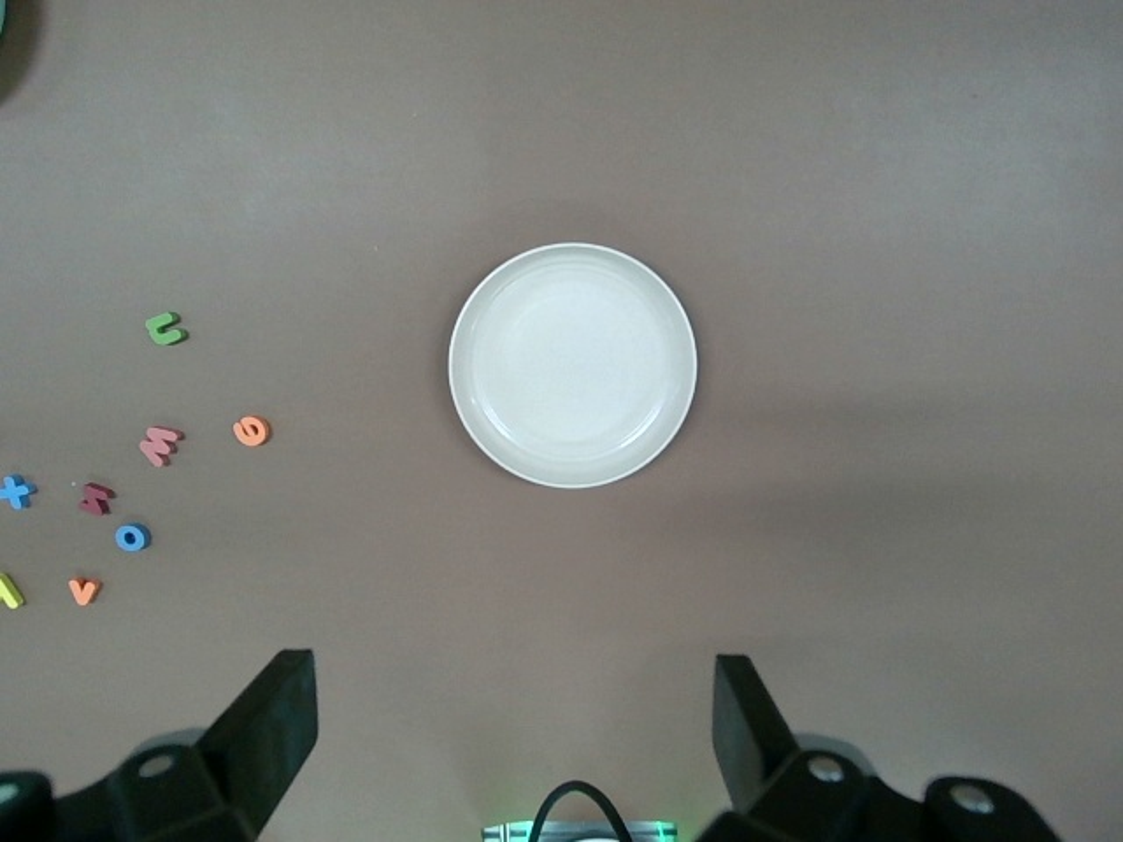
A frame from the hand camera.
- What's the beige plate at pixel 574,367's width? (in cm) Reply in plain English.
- To fit around the beige plate at pixel 574,367, the fingers should spread 19.9 cm.
